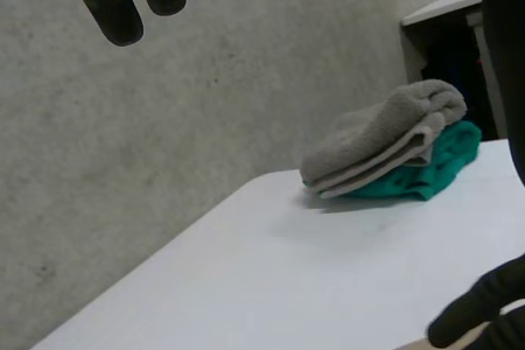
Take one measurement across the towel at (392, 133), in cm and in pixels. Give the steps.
Physical size ≈ 24.3 cm
Endpoints: (302, 177), (463, 100)
Apparent size = sqrt((463 - 302)^2 + (177 - 100)^2) = 178 px
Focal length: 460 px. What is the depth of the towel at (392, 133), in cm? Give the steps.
Distance from the camera = focal length * physical size / apparent size = 460 * 24.3 / 178 = 62.8 cm
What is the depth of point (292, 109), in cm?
108.9
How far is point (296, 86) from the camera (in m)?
1.12
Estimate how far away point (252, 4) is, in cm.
102.0
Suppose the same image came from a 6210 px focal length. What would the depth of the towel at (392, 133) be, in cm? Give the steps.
Distance from the camera = focal length * physical size / apparent size = 6210 * 24.3 / 178 = 847.8 cm
